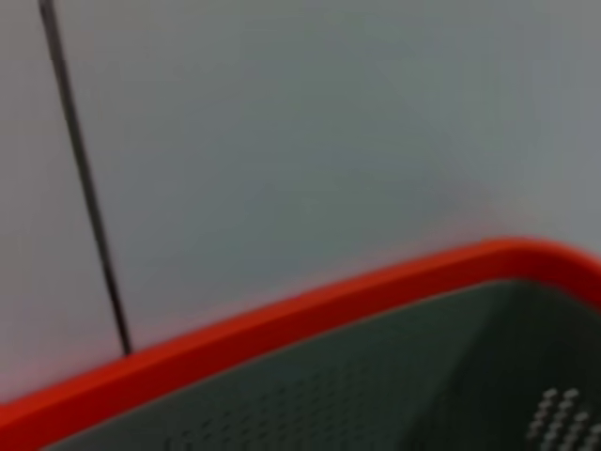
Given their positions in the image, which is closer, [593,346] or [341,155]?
[341,155]

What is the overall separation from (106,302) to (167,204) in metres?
0.046

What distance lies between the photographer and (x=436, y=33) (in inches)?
9.63

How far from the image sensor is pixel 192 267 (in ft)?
0.774

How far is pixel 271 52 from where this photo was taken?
0.211 metres

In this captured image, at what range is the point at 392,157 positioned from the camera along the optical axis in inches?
10.38

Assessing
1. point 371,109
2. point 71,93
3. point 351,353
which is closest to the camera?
point 71,93

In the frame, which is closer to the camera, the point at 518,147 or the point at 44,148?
the point at 44,148

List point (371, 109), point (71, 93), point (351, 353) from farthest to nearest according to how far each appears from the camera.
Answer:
point (351, 353) → point (371, 109) → point (71, 93)

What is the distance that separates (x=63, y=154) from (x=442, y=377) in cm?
25.4

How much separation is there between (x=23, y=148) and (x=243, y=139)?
77mm

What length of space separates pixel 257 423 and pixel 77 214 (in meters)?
0.147

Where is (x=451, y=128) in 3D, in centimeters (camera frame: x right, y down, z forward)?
(7.5, -4.8, 27.5)

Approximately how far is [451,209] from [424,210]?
0.062 ft

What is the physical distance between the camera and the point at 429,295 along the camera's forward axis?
0.302 metres

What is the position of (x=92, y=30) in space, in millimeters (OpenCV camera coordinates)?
(-63, -61, 179)

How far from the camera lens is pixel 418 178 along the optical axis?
0.279 meters

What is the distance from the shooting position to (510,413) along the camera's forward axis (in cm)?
35.9

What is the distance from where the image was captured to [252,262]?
25.0 cm

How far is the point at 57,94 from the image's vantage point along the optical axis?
18.2 centimetres

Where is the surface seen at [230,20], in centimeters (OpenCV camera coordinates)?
(-2.2, -7.2, 19.8)

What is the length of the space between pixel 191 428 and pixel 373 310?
0.104 meters

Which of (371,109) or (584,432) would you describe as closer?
(371,109)
